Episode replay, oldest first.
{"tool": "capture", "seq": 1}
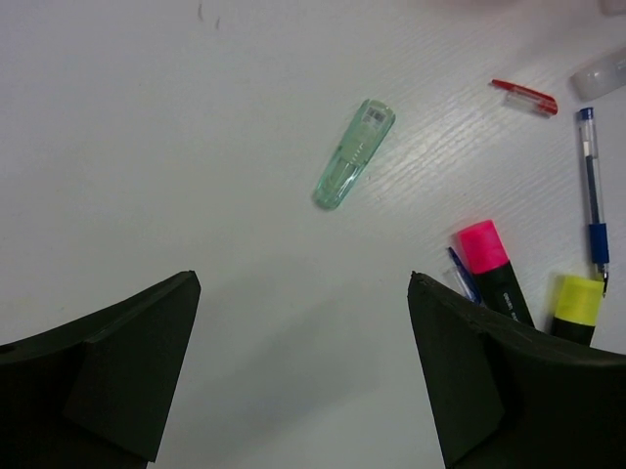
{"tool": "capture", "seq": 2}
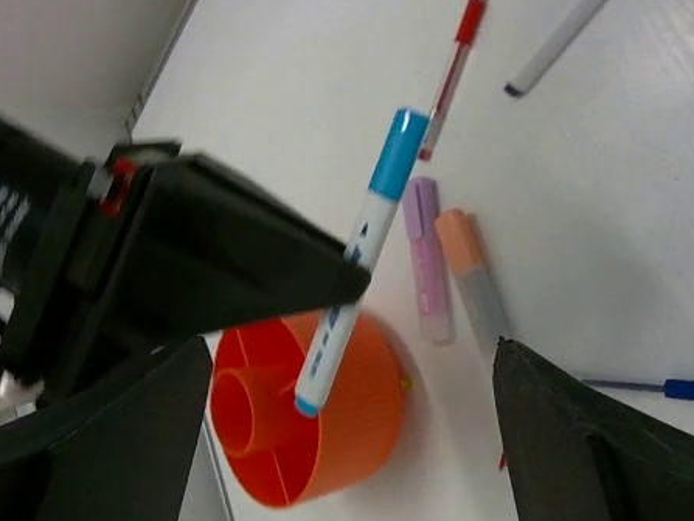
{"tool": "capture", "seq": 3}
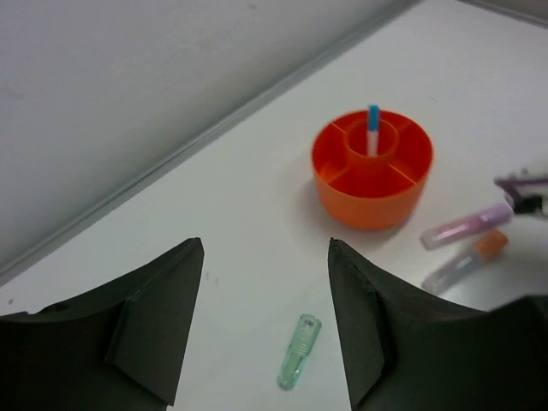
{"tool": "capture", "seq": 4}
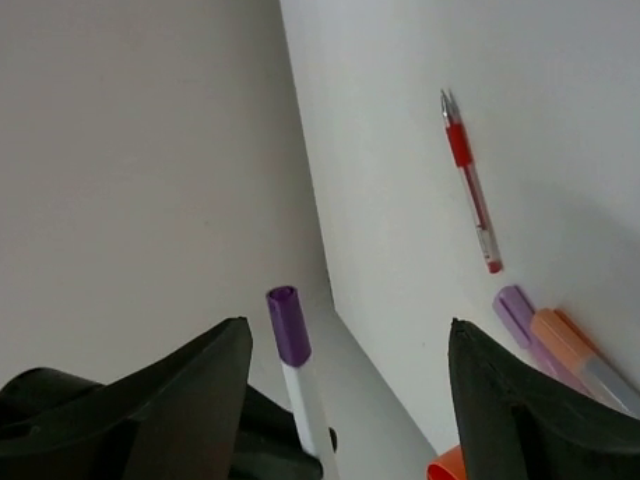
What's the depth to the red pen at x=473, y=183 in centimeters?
38.6 cm
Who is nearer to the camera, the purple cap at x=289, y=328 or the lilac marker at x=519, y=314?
The purple cap
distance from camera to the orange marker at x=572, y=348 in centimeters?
32.9 cm
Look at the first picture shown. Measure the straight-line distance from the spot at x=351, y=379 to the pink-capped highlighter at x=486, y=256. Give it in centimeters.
13.6 cm
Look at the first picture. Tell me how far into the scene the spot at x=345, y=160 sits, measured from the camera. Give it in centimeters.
27.8 cm
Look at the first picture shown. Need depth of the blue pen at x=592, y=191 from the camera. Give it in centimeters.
27.7 cm
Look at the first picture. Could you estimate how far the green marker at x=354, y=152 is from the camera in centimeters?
27.7 cm
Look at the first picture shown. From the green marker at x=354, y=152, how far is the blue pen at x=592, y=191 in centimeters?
17.6 cm
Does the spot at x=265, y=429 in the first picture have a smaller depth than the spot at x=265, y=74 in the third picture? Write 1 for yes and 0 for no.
1
